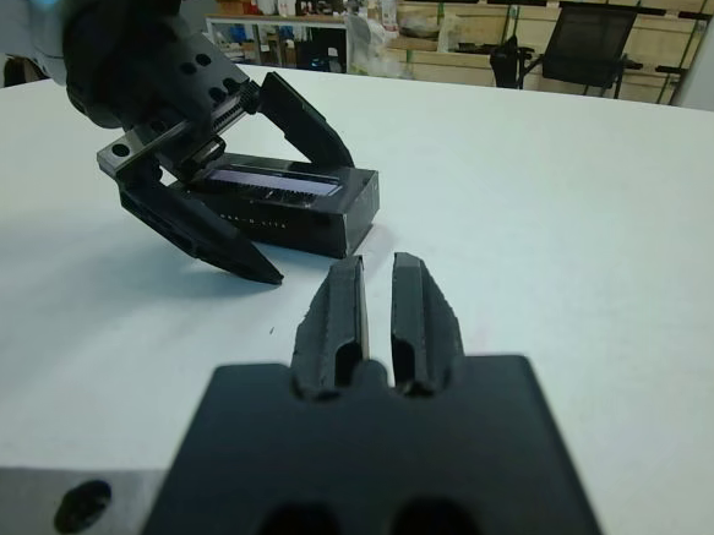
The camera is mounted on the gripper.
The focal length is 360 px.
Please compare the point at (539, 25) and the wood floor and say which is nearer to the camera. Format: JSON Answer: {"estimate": null}
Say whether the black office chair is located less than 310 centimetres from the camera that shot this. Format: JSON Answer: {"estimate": true}
